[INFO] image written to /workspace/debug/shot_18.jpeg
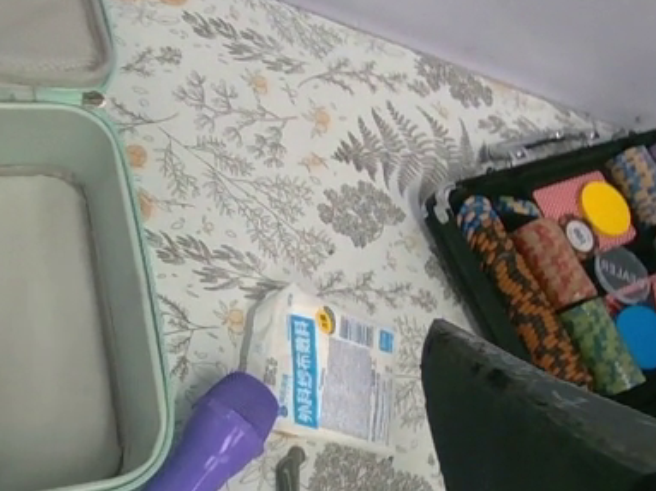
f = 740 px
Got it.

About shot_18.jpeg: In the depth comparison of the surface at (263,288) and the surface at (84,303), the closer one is the surface at (84,303).
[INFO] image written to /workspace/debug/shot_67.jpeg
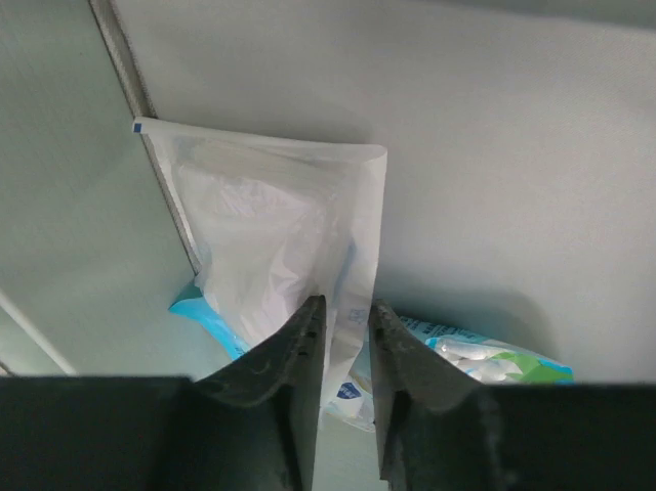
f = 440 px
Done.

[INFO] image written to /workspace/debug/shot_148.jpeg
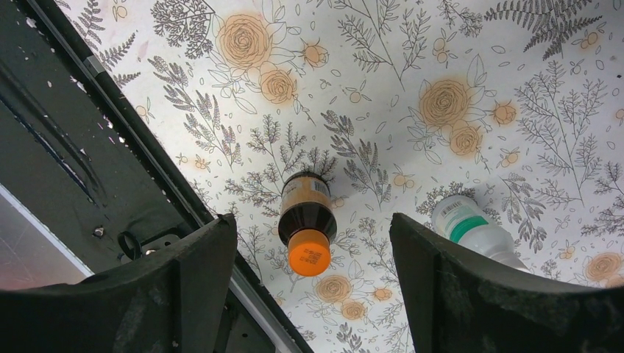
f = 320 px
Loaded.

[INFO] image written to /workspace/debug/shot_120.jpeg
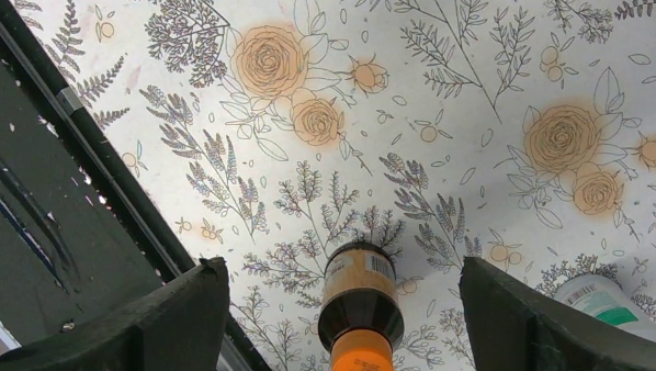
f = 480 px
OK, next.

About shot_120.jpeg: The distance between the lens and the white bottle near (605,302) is 26 cm.
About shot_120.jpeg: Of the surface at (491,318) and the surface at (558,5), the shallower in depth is the surface at (491,318).
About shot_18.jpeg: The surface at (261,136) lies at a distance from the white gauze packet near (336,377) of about 20 cm.
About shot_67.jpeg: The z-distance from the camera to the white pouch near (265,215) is 15 cm.
